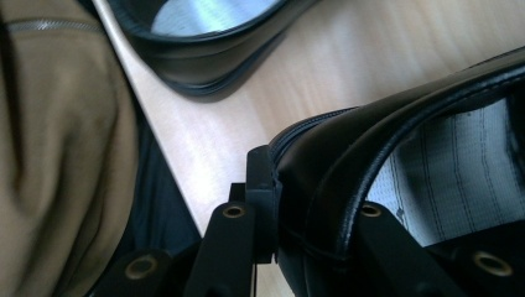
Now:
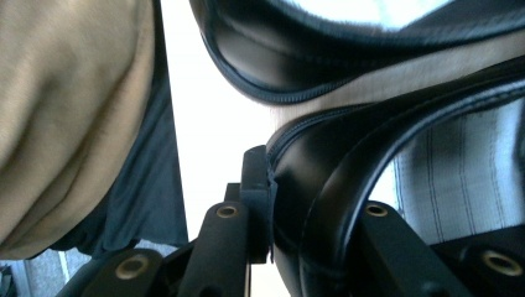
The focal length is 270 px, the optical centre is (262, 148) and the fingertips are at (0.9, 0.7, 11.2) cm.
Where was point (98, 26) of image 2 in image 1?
[88, 93]
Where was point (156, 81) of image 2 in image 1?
[139, 120]
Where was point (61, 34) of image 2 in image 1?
[66, 105]
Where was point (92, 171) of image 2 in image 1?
[112, 204]
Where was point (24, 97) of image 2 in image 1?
[53, 153]
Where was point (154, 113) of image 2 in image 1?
[145, 144]
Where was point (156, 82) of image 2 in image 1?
[140, 121]
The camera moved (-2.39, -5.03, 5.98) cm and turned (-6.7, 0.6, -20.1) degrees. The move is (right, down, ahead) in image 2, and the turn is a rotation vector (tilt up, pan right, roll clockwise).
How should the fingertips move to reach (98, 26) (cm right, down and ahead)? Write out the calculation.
Match in image 1: (88, 93)
Lens distortion: small
With the camera's turn undone = (88, 93) rotated by (6.7, -0.6, 20.1) degrees = (113, -2)
Disparity in y = -2 − 26 = -28 px
Pixels from centre = -2 − 148 = -150 px
Depth = (focal length × move down − pixels from centre × move ahead) / disparity = (270 × (-5.03) − (-150) × 5.98) / (-28) = (-1358.1 − (-897)) / (-28) = -461.1 / (-28) = 16.5 cm
Right of the camera = (x − centre x) × depth / focal length = (98 − 262) × 16.5 / 270 = -10.0 cm
Down from the camera = (y − centre y) × depth / focal length = (26 − 148) × 16.5 / 270 = -7.5 cm
Offset = (right, down, depth) − fingertips = (-10.0, -7.5, 16.5) − (0.9, 0.7, 11.2) = (-10.9, -8.2, 5.3) cm
Between the fingers? no
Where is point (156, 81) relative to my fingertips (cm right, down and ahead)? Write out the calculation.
Match in image 1: (139, 120)
Lens distortion: small
With the camera's turn undone = (139, 120) rotated by (6.7, -0.6, 20.1) degrees = (155, 45)
Disparity in y = 45 − 81 = -36 px
Pixels from centre = 45 − 148 = -103 px
Depth = (focal length × move down − pixels from centre × move ahead) / disparity = (270 × (-5.03) − (-103) × 5.98) / (-36) = (-1358.1 − (-615.94)) / (-36) = -742.16 / (-36) = 20.6 cm
Right of the camera = (x − centre x) × depth / focal length = (156 − 262) × 20.6 / 270 = -8.1 cm
Down from the camera = (y − centre y) × depth / focal length = (81 − 148) × 20.6 / 270 = -5.1 cm
Offset = (right, down, depth) − fingertips = (-8.1, -5.1, 20.6) − (0.9, 0.7, 11.2) = (-9.0, -5.8, 9.4) cm
Between the fingers? no
